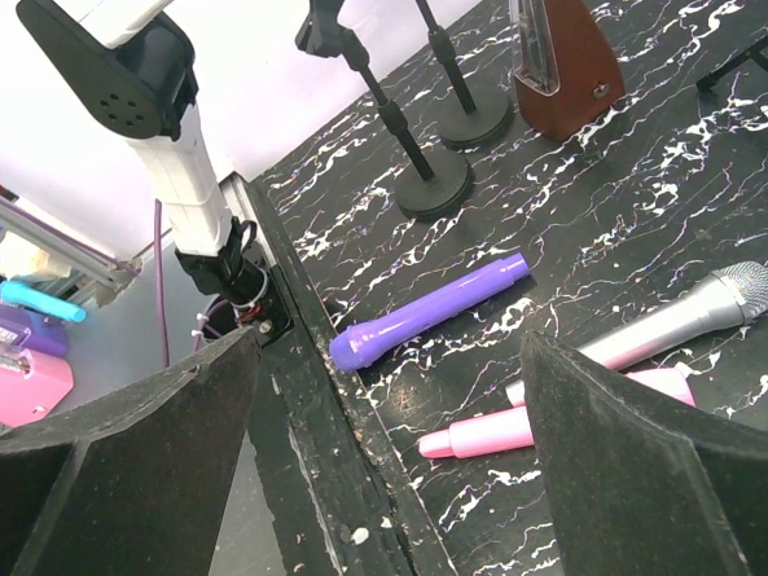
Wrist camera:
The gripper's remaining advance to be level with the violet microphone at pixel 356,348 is 20.8 centimetres.
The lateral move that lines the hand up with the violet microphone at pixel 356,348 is 3.8 centimetres to the left.
